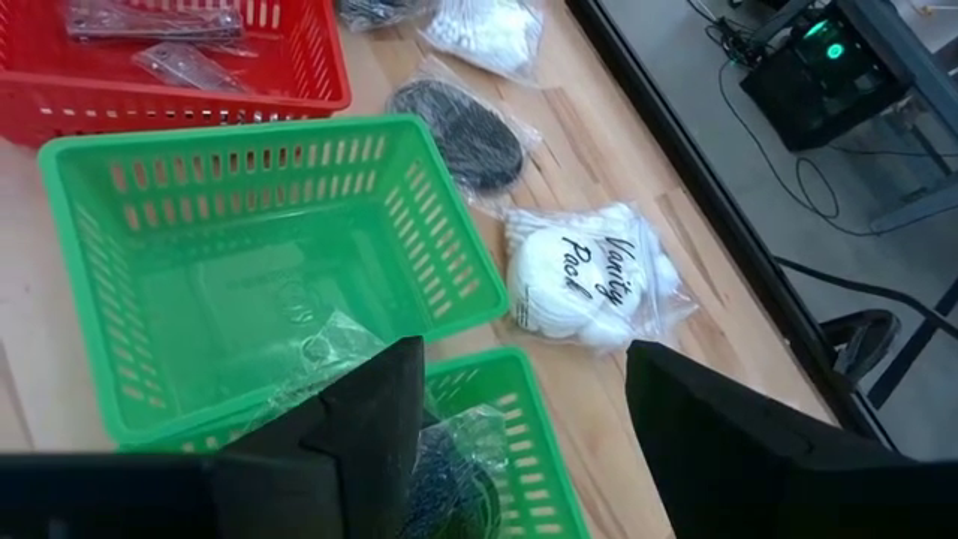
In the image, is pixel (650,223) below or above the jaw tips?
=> Pixel (650,223) appears above the jaw tips in the image.
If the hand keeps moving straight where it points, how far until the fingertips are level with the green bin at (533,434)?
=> Only counting the approach direction, the green bin at (533,434) is forward of the fingertip plane by 0.074m.
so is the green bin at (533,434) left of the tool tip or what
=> no
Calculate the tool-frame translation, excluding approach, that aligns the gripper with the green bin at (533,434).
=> The in-plane displacement from the gripper axis to the green bin at (533,434) amounts to 0.013m to the right and 0.083m down.
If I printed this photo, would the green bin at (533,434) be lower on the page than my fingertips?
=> Yes.
